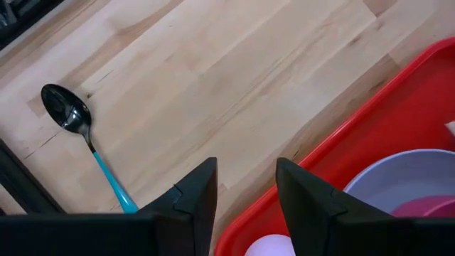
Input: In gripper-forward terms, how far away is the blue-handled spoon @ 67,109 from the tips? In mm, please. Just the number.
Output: 165
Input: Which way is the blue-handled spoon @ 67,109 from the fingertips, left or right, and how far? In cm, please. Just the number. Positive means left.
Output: +20.2
